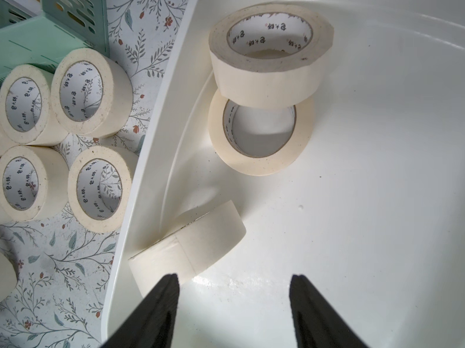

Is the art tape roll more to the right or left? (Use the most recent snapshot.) left
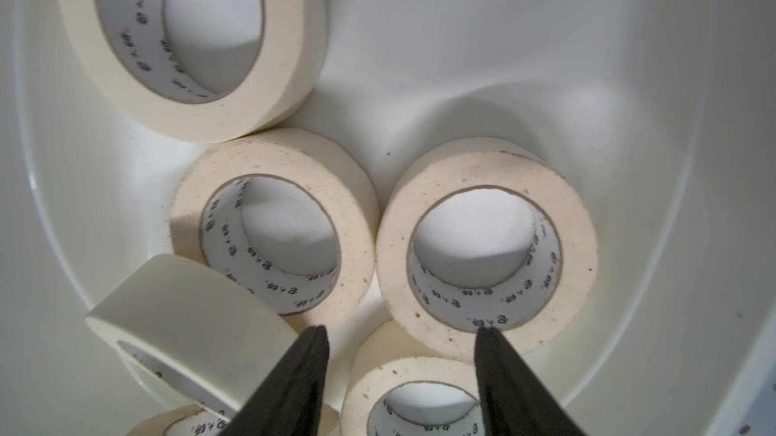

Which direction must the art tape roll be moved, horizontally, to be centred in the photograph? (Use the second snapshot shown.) left
